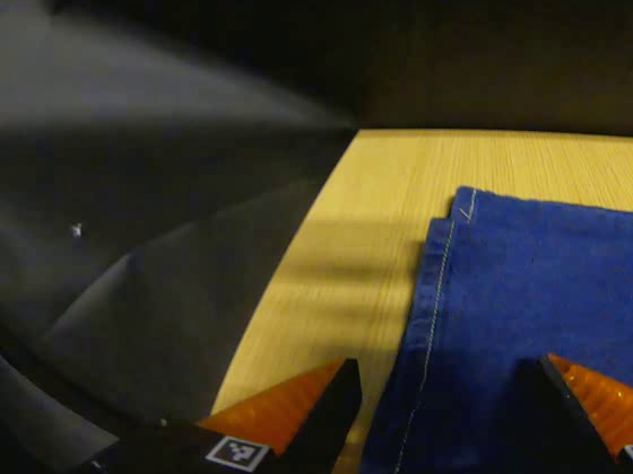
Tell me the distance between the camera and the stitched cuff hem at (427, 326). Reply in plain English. The stitched cuff hem at (427, 326) sits about 164mm away.
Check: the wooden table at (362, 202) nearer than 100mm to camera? no
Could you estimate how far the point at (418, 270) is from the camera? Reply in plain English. 189mm from the camera.
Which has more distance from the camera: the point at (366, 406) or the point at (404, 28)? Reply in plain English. Probably the point at (404, 28).
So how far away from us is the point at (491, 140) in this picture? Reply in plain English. About 275mm.
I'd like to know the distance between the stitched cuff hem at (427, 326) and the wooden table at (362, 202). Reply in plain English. ~124mm
